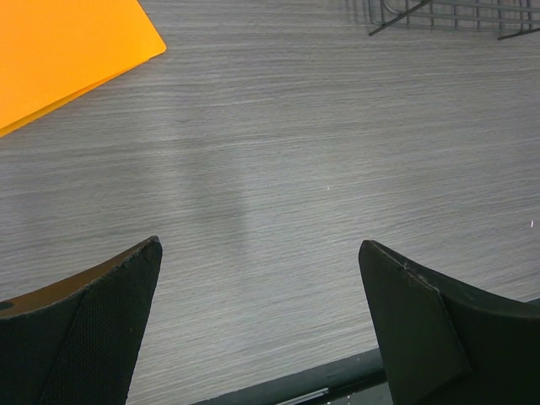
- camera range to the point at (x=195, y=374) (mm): 291
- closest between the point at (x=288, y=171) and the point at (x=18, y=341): point at (x=18, y=341)
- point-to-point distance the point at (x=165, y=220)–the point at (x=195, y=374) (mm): 139
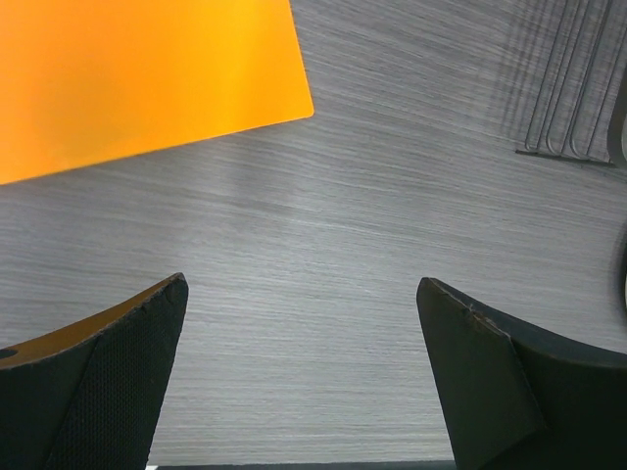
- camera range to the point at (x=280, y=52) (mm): 281
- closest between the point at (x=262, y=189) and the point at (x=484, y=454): point at (x=484, y=454)
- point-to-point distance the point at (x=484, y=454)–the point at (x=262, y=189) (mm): 238
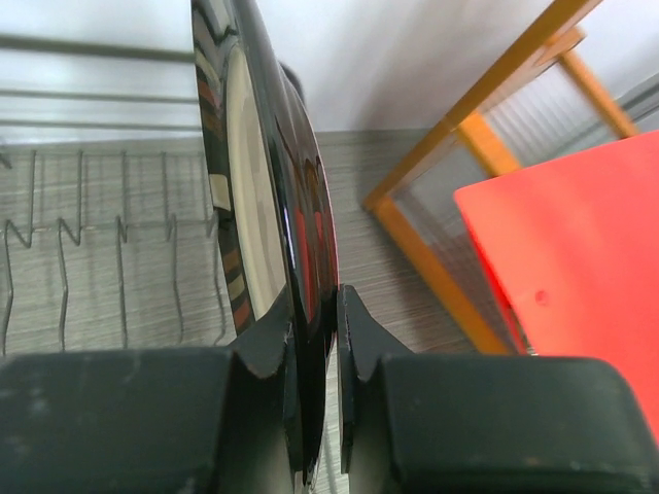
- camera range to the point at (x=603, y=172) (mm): 271
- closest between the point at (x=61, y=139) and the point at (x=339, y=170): point at (x=61, y=139)
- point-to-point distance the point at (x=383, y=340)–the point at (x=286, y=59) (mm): 266
